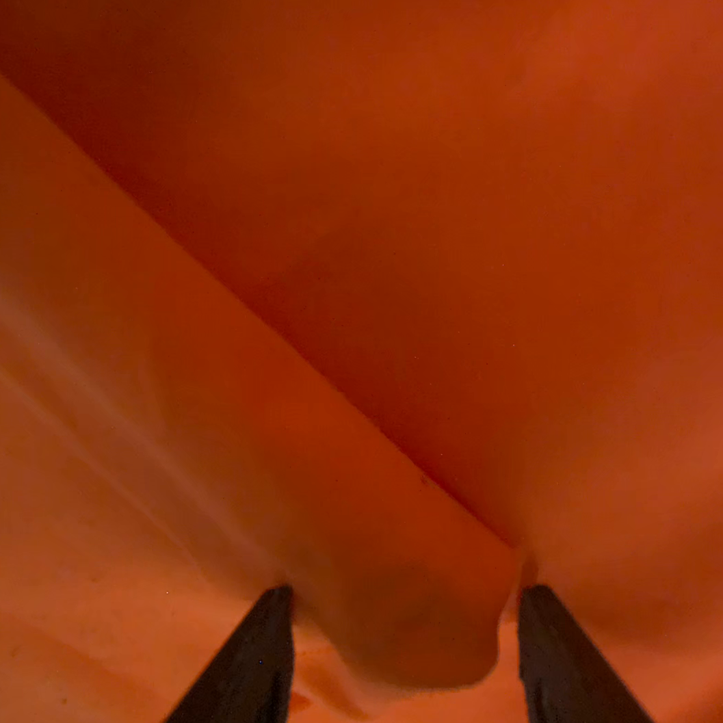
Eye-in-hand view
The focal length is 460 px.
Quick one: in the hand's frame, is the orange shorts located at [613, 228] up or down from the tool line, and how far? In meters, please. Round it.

0.07 meters up

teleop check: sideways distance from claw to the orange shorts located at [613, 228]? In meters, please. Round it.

0.03 meters to the right

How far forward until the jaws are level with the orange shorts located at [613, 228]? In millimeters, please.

10 millimeters

